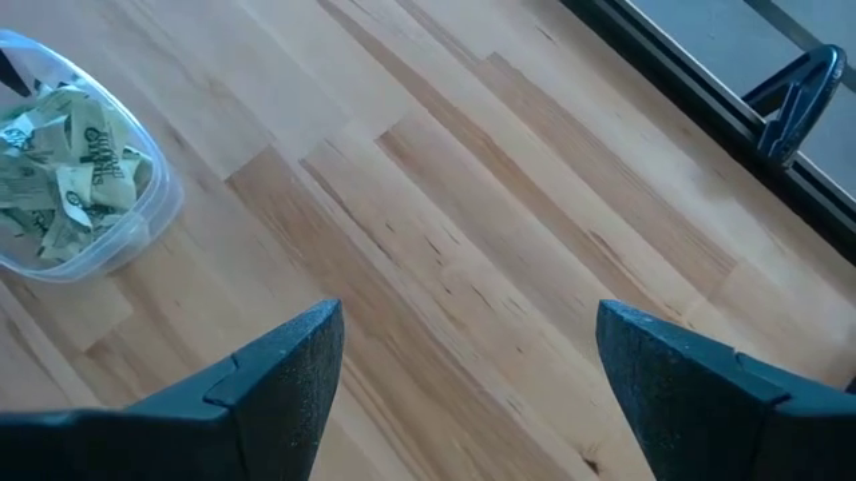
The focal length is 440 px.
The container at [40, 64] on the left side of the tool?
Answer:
yep
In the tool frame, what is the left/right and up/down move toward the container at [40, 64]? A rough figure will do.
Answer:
0.23 metres left, 0.06 metres up
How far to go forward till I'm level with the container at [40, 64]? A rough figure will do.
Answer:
0.16 metres
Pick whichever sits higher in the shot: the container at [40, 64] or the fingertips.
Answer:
the container at [40, 64]
